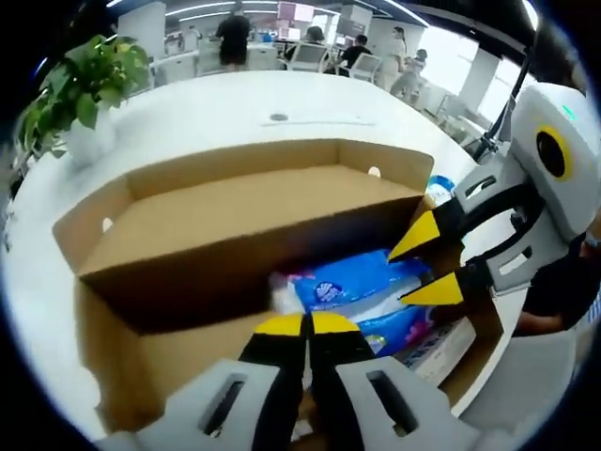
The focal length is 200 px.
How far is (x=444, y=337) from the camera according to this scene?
0.108m

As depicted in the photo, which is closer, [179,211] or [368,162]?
[179,211]

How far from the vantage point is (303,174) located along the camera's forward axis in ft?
0.745

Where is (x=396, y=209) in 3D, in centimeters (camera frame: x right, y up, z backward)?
(7.3, 1.2, -15.2)

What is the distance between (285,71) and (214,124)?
25.04 inches

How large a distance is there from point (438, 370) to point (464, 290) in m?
0.063

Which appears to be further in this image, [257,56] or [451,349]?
[257,56]

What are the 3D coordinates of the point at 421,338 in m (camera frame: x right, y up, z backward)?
(0.097, -0.099, -0.129)

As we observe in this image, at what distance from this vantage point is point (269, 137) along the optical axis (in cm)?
32.5

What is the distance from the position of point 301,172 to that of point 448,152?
534mm

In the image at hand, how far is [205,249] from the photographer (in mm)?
98

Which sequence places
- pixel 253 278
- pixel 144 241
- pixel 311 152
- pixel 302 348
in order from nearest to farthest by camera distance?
pixel 302 348 < pixel 144 241 < pixel 253 278 < pixel 311 152

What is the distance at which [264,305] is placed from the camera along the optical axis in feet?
0.529

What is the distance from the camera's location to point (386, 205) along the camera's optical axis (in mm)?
142

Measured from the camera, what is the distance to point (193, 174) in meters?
0.206

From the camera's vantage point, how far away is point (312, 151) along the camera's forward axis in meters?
0.259

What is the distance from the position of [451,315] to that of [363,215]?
0.402ft

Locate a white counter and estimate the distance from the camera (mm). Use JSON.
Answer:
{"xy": [216, 108], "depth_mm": 386}
